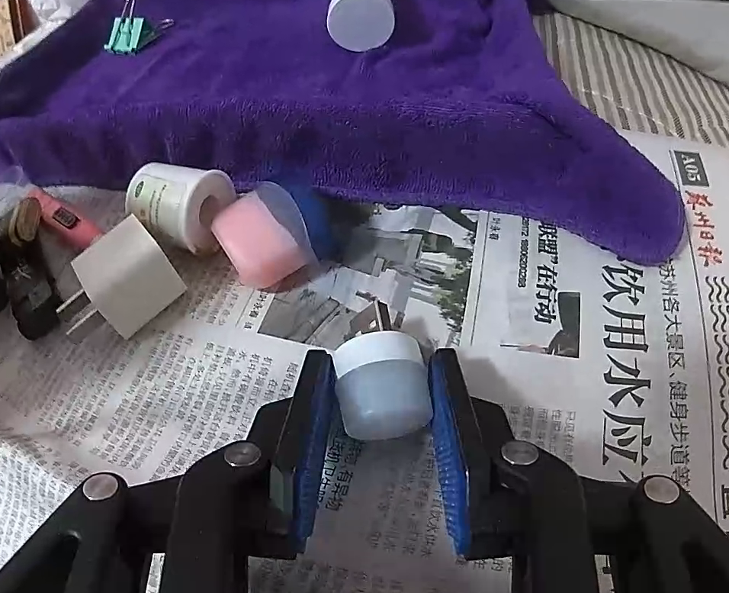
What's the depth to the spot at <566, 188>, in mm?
139
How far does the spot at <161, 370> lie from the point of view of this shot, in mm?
137
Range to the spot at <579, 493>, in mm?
67
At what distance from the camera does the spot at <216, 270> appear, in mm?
158
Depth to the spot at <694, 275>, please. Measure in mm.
132
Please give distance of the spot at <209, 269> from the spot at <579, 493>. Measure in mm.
135
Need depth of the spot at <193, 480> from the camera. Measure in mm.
72
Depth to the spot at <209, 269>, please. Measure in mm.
159
